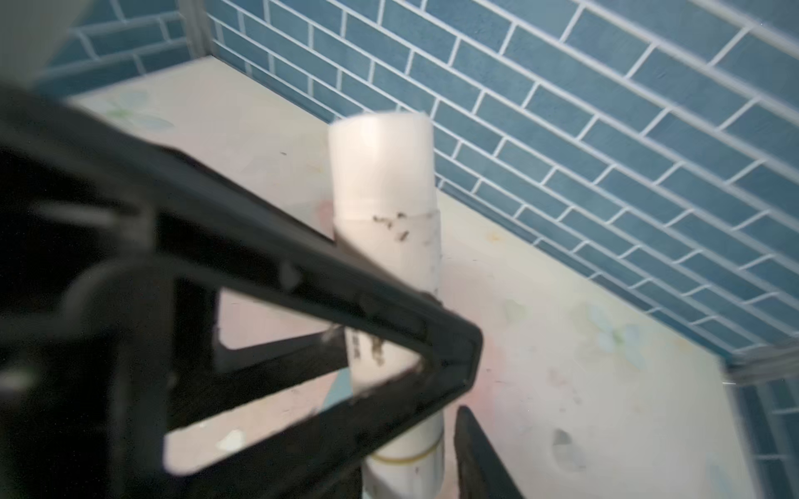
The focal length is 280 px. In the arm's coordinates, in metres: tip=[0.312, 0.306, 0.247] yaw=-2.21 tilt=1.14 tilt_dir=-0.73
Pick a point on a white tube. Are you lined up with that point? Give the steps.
White tube: pixel (387, 222)
Going straight down, the gripper lands at: (403, 422)
Gap right in the picture ≈ -0.017 m
Gap up in the picture ≈ 0.021 m
Picture right, in the arm's axes = (cos(yaw), sin(yaw)) = (cos(-2.21), sin(-2.21)) = (-0.597, -0.803)
Picture up, in the arm's axes = (-sin(yaw), cos(yaw)) = (0.803, -0.597)
Move = gap right × picture right + gap up × picture up = -0.017 × (-0.597, -0.803) + 0.021 × (0.803, -0.597) = (0.027, 0.001) m
New position = tip + move = (0.312, 0.306) + (0.027, 0.001) = (0.339, 0.307) m
Length of the move = √(0.027² + 0.001²) = 0.027 m
Lined up (within 0.02 m)? 0.027 ≥ 0.02, so no
